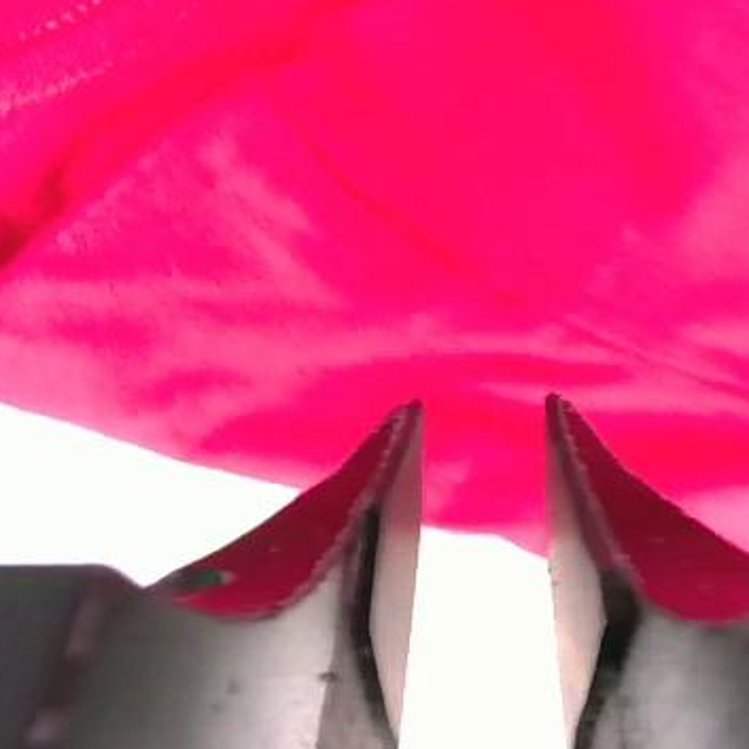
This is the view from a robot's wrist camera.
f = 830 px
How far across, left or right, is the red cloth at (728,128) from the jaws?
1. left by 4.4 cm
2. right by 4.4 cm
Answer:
2
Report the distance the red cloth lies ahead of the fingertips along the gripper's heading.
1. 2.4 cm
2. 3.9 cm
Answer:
2
